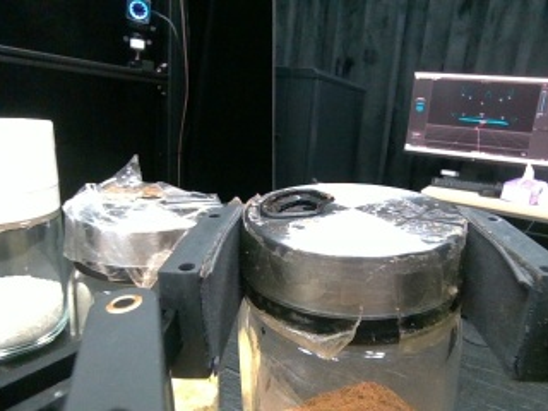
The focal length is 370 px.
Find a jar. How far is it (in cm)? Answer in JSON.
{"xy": [11, 312], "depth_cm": 19.6}
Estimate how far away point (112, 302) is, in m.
0.06
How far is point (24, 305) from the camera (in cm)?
20.0
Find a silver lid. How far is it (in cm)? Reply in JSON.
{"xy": [353, 245], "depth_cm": 7.1}
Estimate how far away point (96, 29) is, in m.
1.18
